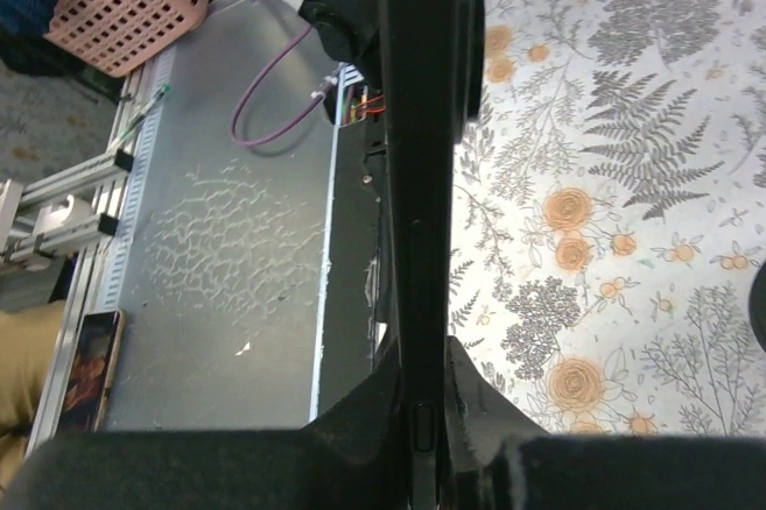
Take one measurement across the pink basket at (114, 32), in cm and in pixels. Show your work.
True size ≈ 19.4 cm
Edge pixels: (46, 38), (177, 38)
Size in the image = 177 - 46 = 131 px
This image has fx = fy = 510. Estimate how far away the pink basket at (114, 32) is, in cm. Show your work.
Depth = focal length * true size / size in the image = 510 * 19.4 / 131 = 75.5 cm
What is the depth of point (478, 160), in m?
0.483
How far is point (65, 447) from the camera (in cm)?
3.5
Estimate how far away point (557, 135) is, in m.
0.453
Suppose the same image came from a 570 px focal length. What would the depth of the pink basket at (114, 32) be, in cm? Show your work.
Depth = focal length * true size / size in the image = 570 * 19.4 / 131 = 84.4 cm
